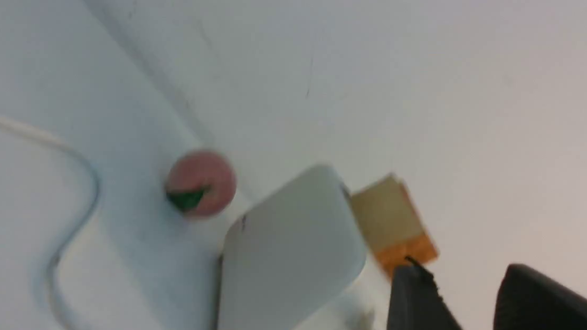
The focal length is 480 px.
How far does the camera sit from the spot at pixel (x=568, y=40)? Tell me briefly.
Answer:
28.2in.
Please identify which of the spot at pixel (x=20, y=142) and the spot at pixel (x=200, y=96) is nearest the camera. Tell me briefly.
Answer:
Looks like the spot at pixel (x=20, y=142).
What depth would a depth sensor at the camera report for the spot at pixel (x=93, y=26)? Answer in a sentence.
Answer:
I'd estimate 26.5in.
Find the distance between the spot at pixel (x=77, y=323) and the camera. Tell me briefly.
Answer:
Around 12.2in.
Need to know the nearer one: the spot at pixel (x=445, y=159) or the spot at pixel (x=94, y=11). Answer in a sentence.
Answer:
The spot at pixel (x=94, y=11) is closer.
